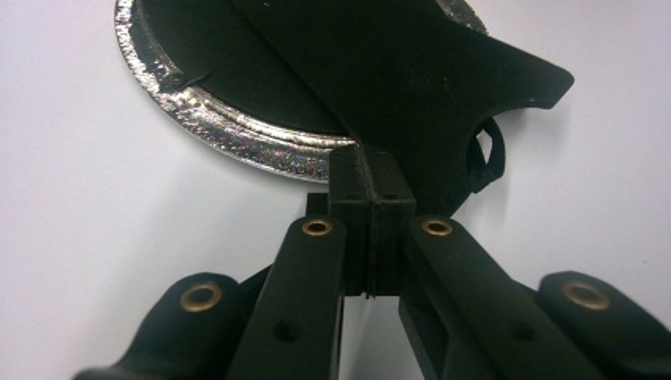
Checking: how far is the spot at column 640, row 105 from my camera right now in cm? Tell me briefly.
Answer: Close to 12.5 cm.
How far does the camera sit from the black fold-out stand @ column 443, row 87 in cm? Tell me briefly.
Answer: About 10.7 cm from the camera.
Which of the spot at column 30, row 140 and the spot at column 59, row 364 is at the greater distance from the camera? Tell me briefly.
Answer: The spot at column 30, row 140 sits farther back.
Length of the straight line joining the black fold-out stand @ column 443, row 87 and the spot at column 546, row 51 in cm? Tell me briefly.
Answer: 6.4 cm or so.
At what distance from the camera does the spot at column 241, row 216 appear in cm? Tell me briefly.
Answer: Looks like 11.0 cm.
Find the distance between the spot at column 546, row 51 and the camera. (Unit: cm) Tell me briefly.
Answer: Roughly 13.8 cm from the viewpoint.
Work out how far the spot at column 162, row 129 is from the camera's viewpoint. (Unit: cm) Tell me briefly.
Answer: I'd estimate 12.5 cm.
